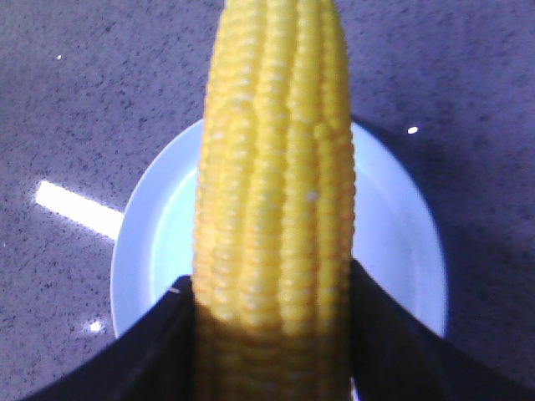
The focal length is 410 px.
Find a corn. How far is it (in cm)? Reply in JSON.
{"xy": [273, 233], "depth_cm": 8.9}
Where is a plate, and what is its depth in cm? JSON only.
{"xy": [396, 246], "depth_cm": 18.9}
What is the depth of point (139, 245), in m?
0.251
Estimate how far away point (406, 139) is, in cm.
20.6
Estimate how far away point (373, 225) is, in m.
0.197
